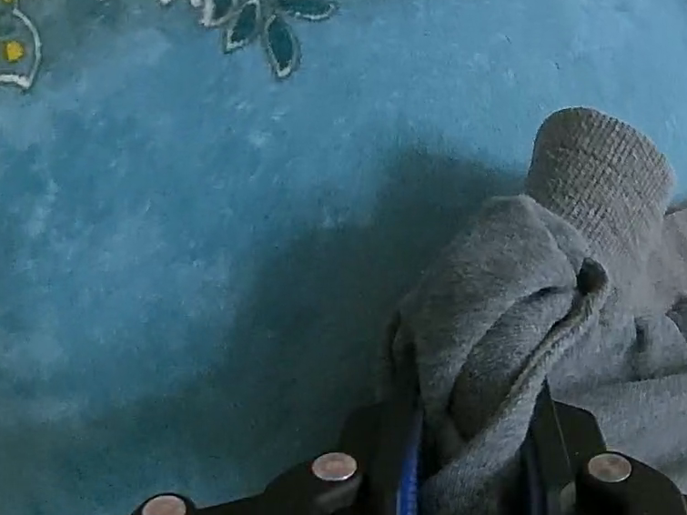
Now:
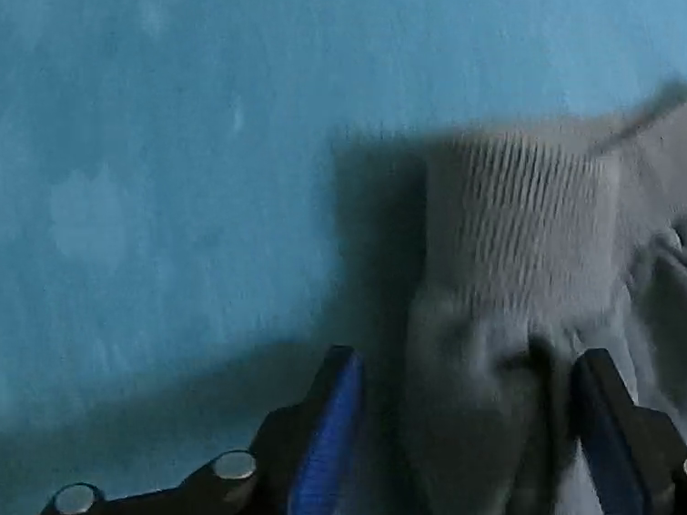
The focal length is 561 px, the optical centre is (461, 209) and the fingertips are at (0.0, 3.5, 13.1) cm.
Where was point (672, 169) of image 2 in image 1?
out of view
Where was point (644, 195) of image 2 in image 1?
[683, 261]
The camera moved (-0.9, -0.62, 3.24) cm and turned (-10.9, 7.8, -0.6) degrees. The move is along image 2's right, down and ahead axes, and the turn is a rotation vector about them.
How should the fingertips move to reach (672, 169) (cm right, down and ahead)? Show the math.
In image 1: out of view, so can't triangulate
Depth ≈ 20.2 cm
Right of the camera ≈ 8.0 cm
Down from the camera ≈ -1.5 cm
From the fingertips = (right, down, depth) - fingertips = (8.0, -1.5, 20.2) - (0.0, 3.5, 13.1) = (8.0, -5.0, 7.1) cm
Between the fingers? no
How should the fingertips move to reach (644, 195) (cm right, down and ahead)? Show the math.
In image 1: (683, 261)
Lens distortion: too large to triangulate
Depth ≈ 19.2 cm
Right of the camera ≈ 6.5 cm
Down from the camera ≈ -0.5 cm
From the fingertips = (right, down, depth) - fingertips = (6.5, -0.5, 19.2) - (0.0, 3.5, 13.1) = (6.5, -4.0, 6.1) cm
Between the fingers? no
